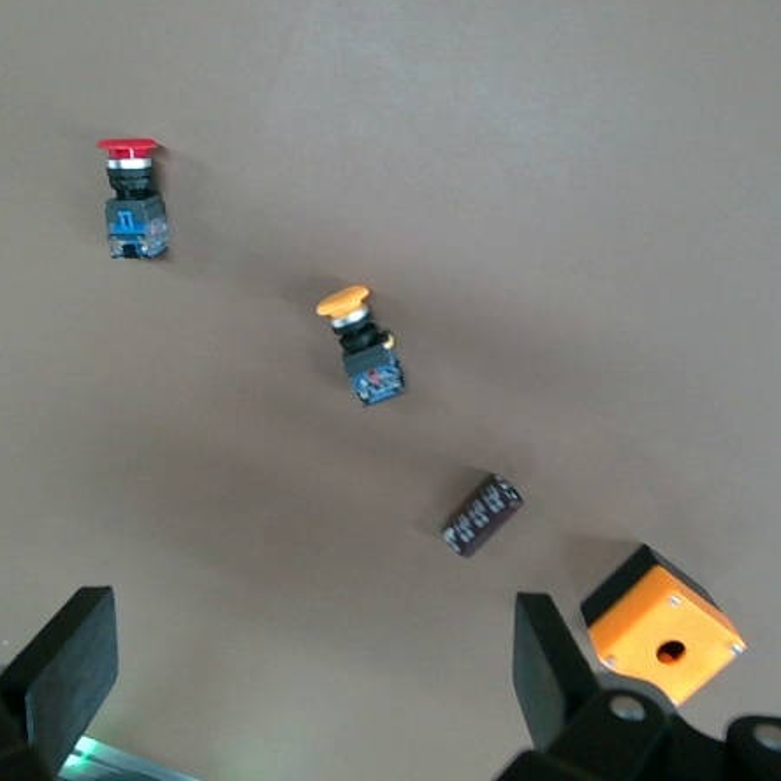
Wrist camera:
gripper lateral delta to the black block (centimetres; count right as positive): 10
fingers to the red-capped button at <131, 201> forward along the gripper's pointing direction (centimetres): 31
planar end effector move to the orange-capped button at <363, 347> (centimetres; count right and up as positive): (1, 3)
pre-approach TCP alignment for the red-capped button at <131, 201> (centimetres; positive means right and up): (-14, 13)
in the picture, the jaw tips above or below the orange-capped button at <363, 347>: below
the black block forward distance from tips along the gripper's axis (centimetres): 34
